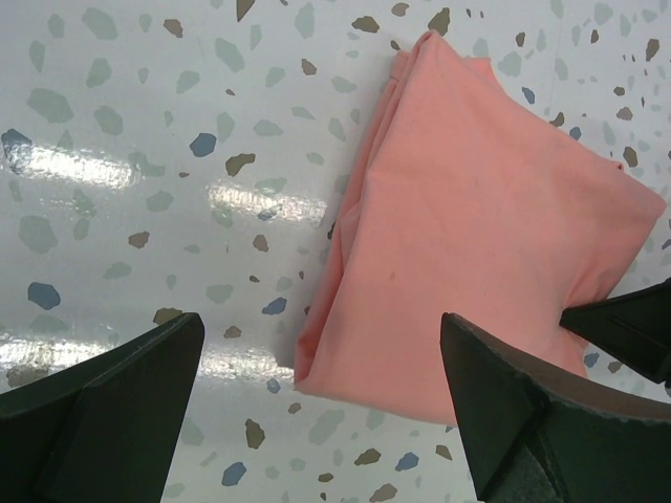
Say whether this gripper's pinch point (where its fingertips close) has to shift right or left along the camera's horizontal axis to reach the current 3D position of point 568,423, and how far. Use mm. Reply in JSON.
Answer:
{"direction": "right", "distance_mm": 46}

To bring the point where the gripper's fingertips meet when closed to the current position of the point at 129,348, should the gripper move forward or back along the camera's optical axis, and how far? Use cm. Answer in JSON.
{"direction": "back", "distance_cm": 4.2}

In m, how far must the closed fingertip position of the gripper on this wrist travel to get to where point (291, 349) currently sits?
0.11

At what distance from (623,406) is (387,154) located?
188 millimetres

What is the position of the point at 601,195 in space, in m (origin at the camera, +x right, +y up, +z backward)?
(0.193, 0.044, -0.301)

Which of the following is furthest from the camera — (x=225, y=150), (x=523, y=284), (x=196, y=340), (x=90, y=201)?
(x=523, y=284)

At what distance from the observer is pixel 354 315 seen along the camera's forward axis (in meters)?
0.23

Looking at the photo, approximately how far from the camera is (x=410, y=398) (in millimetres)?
245

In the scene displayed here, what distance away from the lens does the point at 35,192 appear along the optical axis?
0.20 metres

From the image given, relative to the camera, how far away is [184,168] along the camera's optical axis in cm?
22.8

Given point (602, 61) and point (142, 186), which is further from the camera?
point (602, 61)

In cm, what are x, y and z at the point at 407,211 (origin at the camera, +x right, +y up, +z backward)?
(3.9, 2.6, -24.4)

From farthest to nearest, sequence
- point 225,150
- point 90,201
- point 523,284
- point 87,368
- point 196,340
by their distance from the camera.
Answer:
point 523,284
point 225,150
point 90,201
point 196,340
point 87,368

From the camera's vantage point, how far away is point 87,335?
214mm

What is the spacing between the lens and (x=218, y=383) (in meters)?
0.24

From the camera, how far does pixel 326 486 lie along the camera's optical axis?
26.6cm

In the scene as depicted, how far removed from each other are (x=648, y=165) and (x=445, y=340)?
1.158ft

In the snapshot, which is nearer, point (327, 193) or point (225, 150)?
point (225, 150)

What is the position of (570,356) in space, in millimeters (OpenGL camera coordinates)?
(182, -81, -322)

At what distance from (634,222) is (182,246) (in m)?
0.33

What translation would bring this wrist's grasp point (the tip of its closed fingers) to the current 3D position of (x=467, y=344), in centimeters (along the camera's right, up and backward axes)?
(4.4, -0.1, 3.0)

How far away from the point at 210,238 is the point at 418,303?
0.426ft

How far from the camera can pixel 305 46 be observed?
0.25 metres

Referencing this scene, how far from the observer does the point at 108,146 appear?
214 mm

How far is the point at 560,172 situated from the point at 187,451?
1.009 feet

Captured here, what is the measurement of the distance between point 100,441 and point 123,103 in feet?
0.62

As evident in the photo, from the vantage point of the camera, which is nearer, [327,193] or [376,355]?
[376,355]
